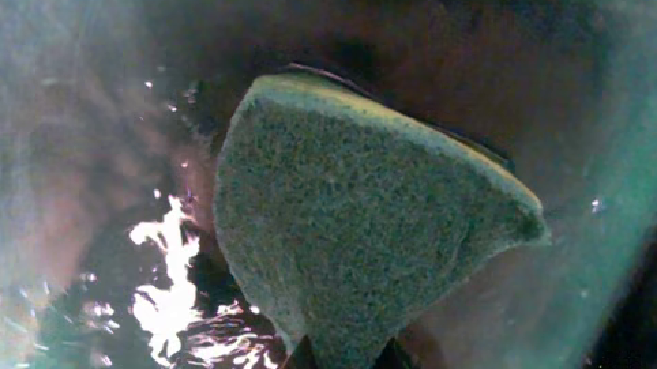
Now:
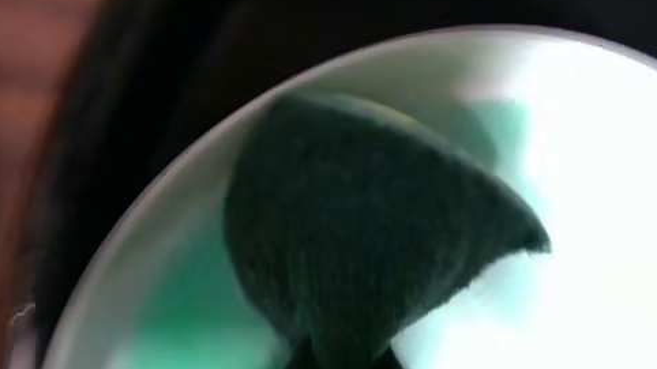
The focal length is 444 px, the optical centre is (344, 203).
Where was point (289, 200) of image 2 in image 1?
moved
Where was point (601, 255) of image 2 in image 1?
out of view
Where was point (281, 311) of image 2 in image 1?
moved
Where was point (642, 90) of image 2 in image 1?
out of view
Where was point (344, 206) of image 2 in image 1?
moved
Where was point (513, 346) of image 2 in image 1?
out of view
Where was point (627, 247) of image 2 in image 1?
out of view
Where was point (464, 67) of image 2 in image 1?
out of view
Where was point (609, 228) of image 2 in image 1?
out of view
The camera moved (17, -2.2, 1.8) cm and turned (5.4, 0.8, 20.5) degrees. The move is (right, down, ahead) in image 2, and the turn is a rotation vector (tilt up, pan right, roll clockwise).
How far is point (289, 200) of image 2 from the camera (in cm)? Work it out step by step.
Match in image 1: it moved, so can't triangulate
Estimated depth ≈ 10.1 cm
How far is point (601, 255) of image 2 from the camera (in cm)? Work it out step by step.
Match in image 1: out of view, so can't triangulate
Estimated depth ≈ 12.7 cm
